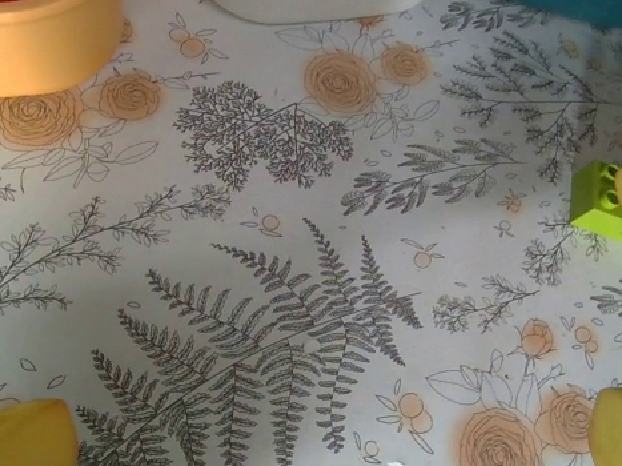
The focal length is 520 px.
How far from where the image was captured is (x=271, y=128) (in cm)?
25.5

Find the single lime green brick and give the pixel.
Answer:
[610, 197]

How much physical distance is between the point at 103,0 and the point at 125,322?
125 millimetres

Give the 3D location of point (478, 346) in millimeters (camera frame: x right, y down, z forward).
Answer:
(76, 52, 234)

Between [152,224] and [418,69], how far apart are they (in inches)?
6.67

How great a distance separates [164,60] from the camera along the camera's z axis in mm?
257

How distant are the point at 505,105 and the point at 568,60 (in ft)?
0.22

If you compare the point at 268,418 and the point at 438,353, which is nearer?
the point at 268,418

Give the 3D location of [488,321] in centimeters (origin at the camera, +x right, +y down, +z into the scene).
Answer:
(8.3, 4.1, 24.0)

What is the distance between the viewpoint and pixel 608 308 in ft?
0.84

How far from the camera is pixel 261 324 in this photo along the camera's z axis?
21.8 centimetres

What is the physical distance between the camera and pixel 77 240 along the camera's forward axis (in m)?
0.21

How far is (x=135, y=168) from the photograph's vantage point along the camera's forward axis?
232 millimetres

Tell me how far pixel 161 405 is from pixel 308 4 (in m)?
0.20

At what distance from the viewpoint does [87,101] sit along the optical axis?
0.787 ft

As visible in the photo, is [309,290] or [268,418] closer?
[268,418]

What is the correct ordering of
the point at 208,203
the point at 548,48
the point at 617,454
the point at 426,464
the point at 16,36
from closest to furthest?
the point at 617,454 < the point at 16,36 < the point at 426,464 < the point at 208,203 < the point at 548,48

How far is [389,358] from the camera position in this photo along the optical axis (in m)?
0.22
